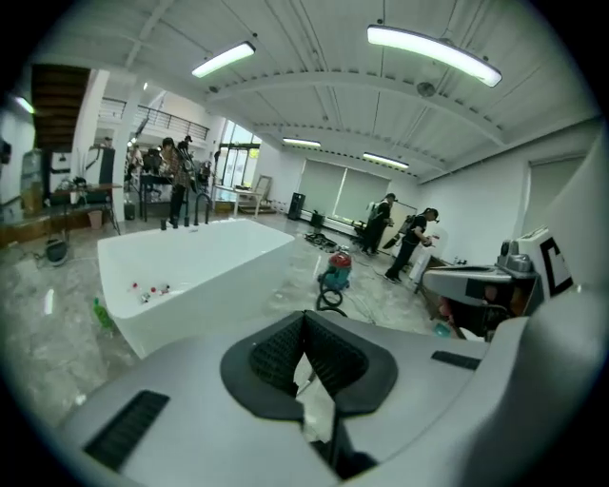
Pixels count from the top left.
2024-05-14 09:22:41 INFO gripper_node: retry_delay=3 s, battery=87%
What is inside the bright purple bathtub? The bathtub is white, not purple, and it has a few small red and white items in it.
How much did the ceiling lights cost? Can't tell from the photo.
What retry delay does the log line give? The log line gives a retry delay of 3 s.
Quick one: depth of the surface at (226, 321)? 85 cm
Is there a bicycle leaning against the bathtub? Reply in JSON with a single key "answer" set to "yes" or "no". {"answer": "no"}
